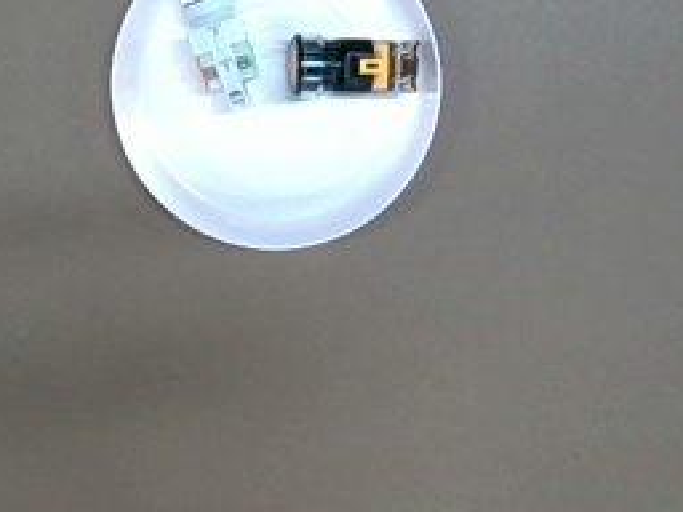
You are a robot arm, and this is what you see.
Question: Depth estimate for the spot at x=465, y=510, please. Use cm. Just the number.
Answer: 64.1

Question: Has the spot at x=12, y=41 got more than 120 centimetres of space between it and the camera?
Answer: No.

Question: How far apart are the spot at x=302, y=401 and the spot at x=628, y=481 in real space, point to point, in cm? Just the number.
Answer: 20.2

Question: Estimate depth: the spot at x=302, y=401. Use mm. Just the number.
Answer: 623

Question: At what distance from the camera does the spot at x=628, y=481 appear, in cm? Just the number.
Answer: 64.3

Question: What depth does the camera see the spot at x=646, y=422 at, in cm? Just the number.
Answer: 63.7

